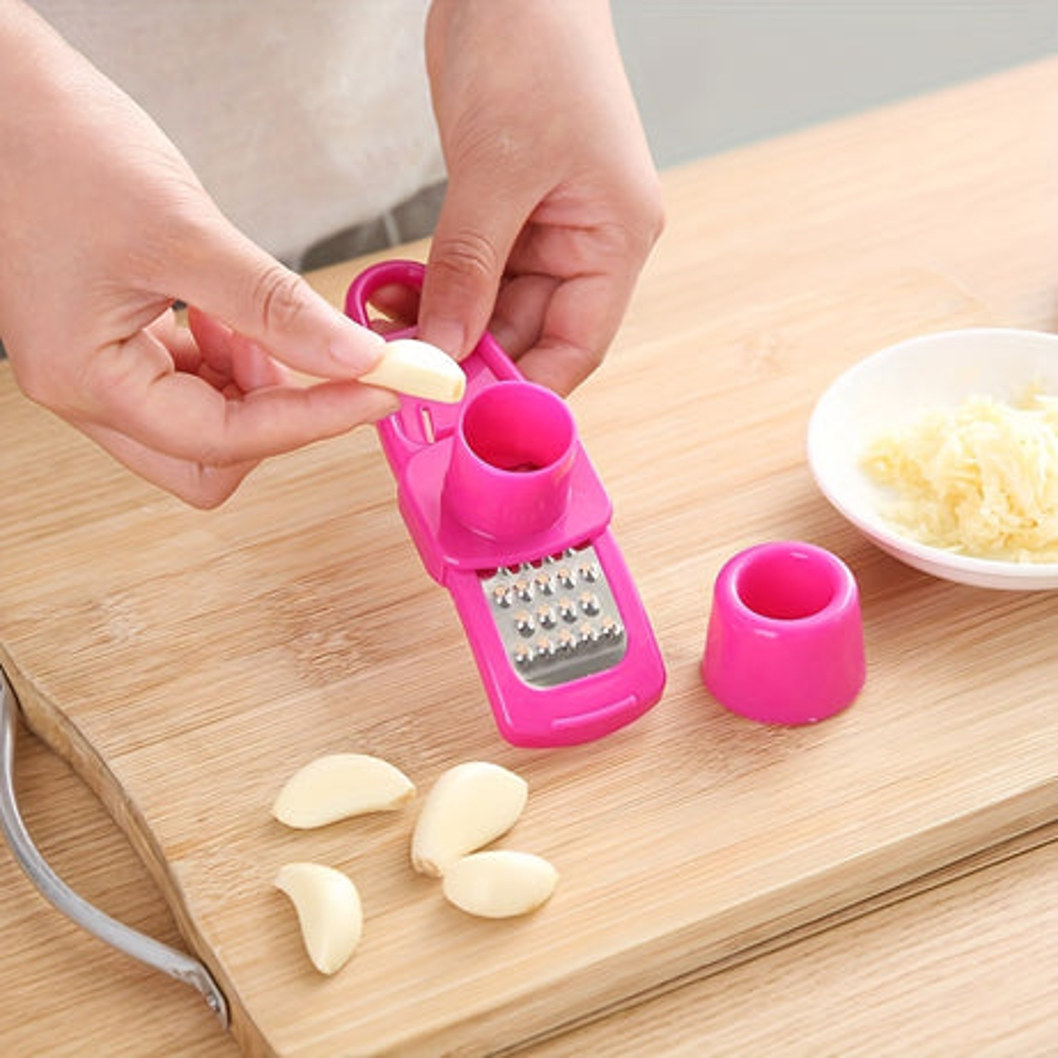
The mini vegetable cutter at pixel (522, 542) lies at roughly 54 centimeters from the camera.
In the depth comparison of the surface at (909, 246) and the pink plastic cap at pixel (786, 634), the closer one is the pink plastic cap at pixel (786, 634).
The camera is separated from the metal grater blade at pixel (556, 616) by 53 centimeters.
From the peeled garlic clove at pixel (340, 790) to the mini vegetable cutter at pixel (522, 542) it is 7 centimeters.
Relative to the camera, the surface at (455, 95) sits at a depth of 59 centimeters.
